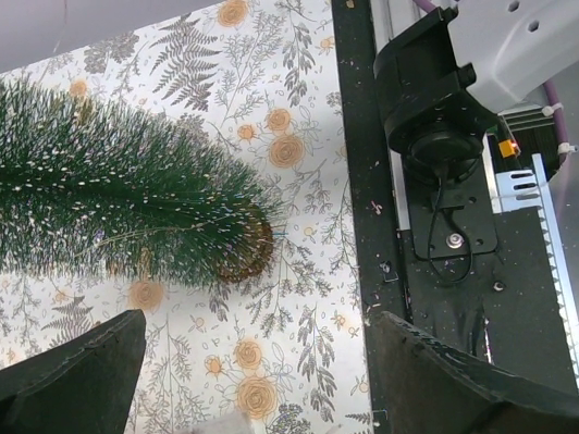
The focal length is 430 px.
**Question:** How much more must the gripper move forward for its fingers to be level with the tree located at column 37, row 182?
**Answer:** 7.4 cm

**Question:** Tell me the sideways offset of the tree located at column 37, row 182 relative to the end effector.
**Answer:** left: 10.4 cm

